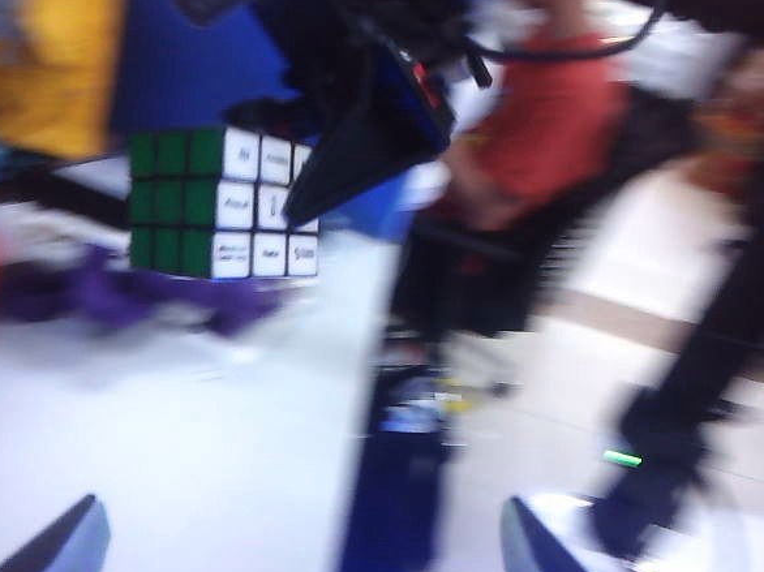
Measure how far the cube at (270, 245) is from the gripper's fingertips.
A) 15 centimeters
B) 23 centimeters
A
